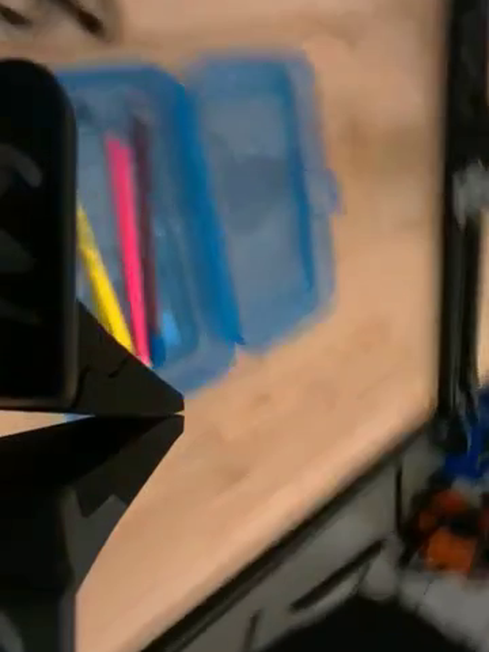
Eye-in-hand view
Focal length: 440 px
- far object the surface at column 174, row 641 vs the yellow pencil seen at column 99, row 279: surface at column 174, row 641
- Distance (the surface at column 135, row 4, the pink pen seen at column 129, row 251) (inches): 6.0
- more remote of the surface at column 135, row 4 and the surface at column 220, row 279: surface at column 220, row 279
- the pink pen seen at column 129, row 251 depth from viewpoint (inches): 12.6
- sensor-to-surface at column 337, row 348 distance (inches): 19.4
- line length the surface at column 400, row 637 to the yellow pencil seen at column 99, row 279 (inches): 109.3
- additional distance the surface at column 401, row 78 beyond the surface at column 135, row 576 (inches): 3.2
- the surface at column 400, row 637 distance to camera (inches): 88.6
